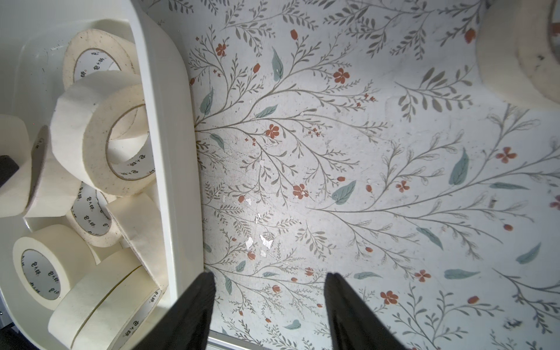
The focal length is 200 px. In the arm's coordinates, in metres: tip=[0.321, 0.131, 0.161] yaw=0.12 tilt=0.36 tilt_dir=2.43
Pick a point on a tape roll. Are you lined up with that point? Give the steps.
Tape roll: pixel (106, 94)
Going straight down, the gripper lands at: (303, 190)
Gap right in the picture ≈ -0.152 m
Gap up in the picture ≈ 0.094 m
Picture right, in the arm's axes = (cos(yaw), sin(yaw)) = (cos(0.12), sin(0.12)) = (0.993, 0.120)
Picture up, in the arm's axes = (-sin(yaw), cos(yaw)) = (-0.120, 0.993)
Move = gap right * picture right + gap up * picture up = -0.152 * (0.993, 0.120) + 0.094 * (-0.120, 0.993) = (-0.162, 0.075) m
Goal = tip + move = (0.321, 0.131) + (-0.162, 0.075) = (0.159, 0.206) m
Length of the move = sqrt((-0.162)^2 + 0.075^2) = 0.179 m
Lined up (within 0.02 m)? 0.179 >= 0.02, so no
